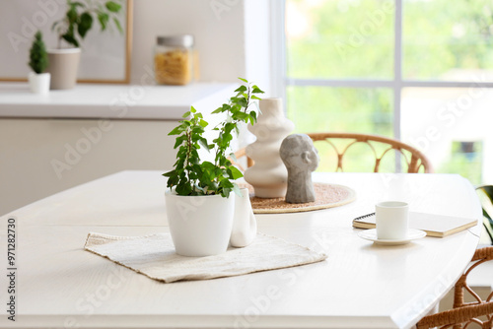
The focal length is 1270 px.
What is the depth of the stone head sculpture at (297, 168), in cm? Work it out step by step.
Edges: (295, 133), (304, 203)
Physical size ~ 16.2 cm
Size in pixels = sqrt((304 - 295)**2 + (203 - 133)**2) = 71 px
Depth = focal length * physical size / size in pixels = 1270 * 16.2 / 71 = 289.8 cm
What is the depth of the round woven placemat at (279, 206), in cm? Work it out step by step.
Edges: (250, 198), (355, 196)
Physical size ~ 24.6 cm
Size in pixels = sqrt((355 - 250)**2 + (198 - 196)**2) = 105 px
Depth = focal length * physical size / size in pixels = 1270 * 24.6 / 105 = 297.5 cm
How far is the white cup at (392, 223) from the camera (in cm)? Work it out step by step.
Edges: (392, 201), (392, 240)
Physical size ~ 8.0 cm
Size in pixels = 240 - 201 = 39 px
Depth = focal length * physical size / size in pixels = 1270 * 8.0 / 39 = 260.5 cm
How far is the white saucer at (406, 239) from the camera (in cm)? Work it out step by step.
Edges: (358, 236), (425, 236)
Physical size ~ 13.6 cm
Size in pixels = 425 - 358 = 67 px
Depth = focal length * physical size / size in pixels = 1270 * 13.6 / 67 = 257.8 cm
